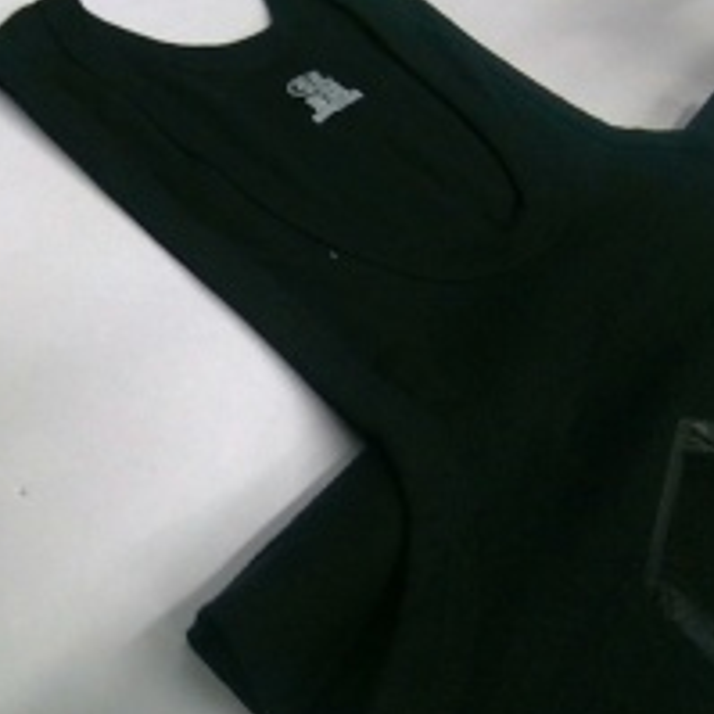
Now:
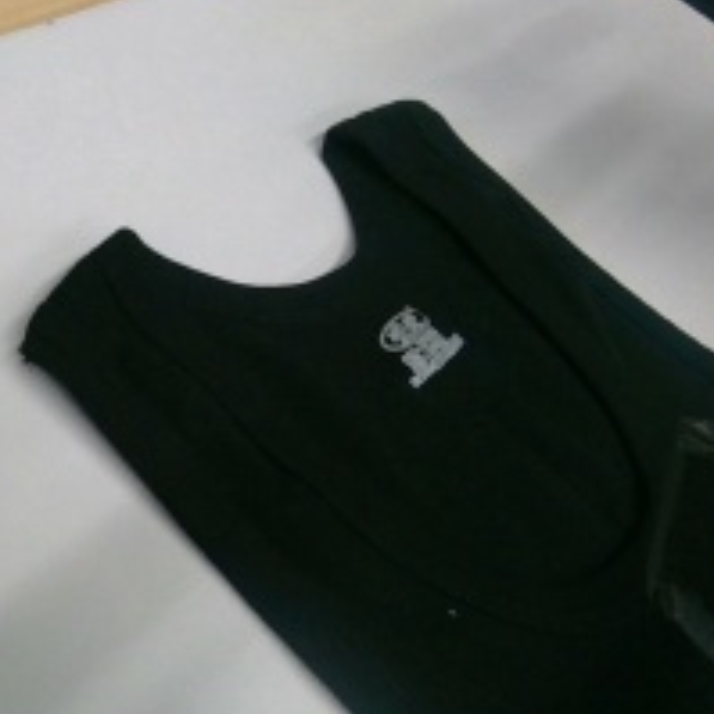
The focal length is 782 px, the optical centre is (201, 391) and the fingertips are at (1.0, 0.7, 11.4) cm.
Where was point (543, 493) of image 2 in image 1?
[426, 196]
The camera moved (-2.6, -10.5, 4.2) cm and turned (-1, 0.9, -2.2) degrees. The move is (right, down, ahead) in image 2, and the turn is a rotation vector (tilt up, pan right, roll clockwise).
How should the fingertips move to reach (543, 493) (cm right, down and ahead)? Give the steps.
In image 1: (426, 196)
Lens distortion: small
Without the rotation = (426, 196) rotated by (1, -0.9, 2.2) degrees = (421, 191)
Disparity in y = 191 - 493 = -302 px
Pixels from centre = 191 - 391 = -200 px
Depth = (focal length * move down - pixels from centre * move ahead) / disparity = (782 * (-10.5) - (-200) * 4.2) / (-302) = (-8211 - (-840)) / (-302) = -7371 / (-302) = 24.4 cm
Right of the camera = (x - centre x) * depth / focal length = (543 - 201) * 24.4 / 782 = 10.7 cm
Down from the camera = (y - centre y) * depth / focal length = (493 - 391) * 24.4 / 782 = 3.2 cm
From the fingertips = (right, down, depth) - fingertips = (10.7, 3.2, 24.4) - (1.0, 0.7, 11.4) = (9.7, 2.5, 13.0) cm
If I closed now, would that point be between the fingertips? no
